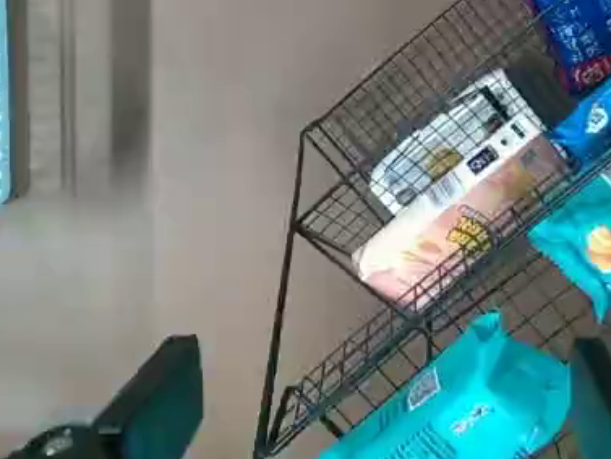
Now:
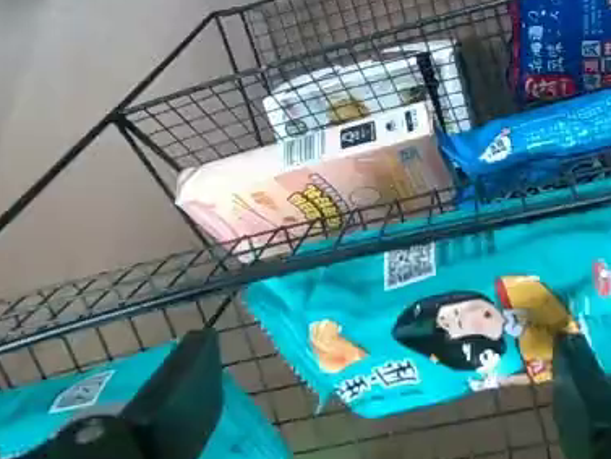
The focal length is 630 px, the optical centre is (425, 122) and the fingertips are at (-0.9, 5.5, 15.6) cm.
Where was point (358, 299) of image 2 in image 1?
[607, 208]
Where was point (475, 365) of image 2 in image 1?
out of view
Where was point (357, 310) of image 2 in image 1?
out of view
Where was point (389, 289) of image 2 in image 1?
out of view
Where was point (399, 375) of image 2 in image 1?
out of view
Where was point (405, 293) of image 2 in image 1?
out of view
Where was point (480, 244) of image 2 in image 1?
out of view
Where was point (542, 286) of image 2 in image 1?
out of view
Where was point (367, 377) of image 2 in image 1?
out of view
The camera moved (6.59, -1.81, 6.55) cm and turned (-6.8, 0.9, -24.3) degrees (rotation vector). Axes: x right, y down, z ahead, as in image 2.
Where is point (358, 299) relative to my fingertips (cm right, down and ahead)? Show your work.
Match in image 1: (607, 208)
Lens distortion: small
Without the rotation = (607, 208) rotated by (6.8, -0.9, 24.3) degrees = (559, 198)
Disparity in x = 559 - 358 = 201 px
Pixels from centre = 559 - 425 = 134 px
Depth = (focal length * move right - pixels from centre * move ahead) / disparity = (630 * 6.59 - 134 * 6.55) / 201 = (4151.7 - 877.7) / 201 = 3274 / 201 = 16.3 cm
Right of the camera = (x - centre x) * depth / focal length = (358 - 425) * 16.3 / 630 = -1.7 cm
Down from the camera = (y - centre y) * depth / focal length = (299 - 122) * 16.3 / 630 = 4.6 cm
From the fingertips = (right, down, depth) - fingertips = (-1.7, 4.6, 16.3) - (-0.9, 5.5, 15.6) = (-0.8, -0.9, 0.7) cm
Would closing now pinch that exact spot? maybe
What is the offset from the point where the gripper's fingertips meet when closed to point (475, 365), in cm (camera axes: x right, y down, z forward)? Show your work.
Match in image 1: out of view, so can't triangulate
Estimated depth: about 16.7 cm
Right of the camera = (x - centre x) * depth / focal length = (475 - 425) * 16.7 / 630 = 1.3 cm
Down from the camera = (y - centre y) * depth / focal length = (365 - 122) * 16.7 / 630 = 6.4 cm
From the fingertips = (right, down, depth) - fingertips = (1.3, 6.4, 16.7) - (-0.9, 5.5, 15.6) = (2.2, 0.9, 1.1) cm
Would closing now pinch that exact spot? maybe
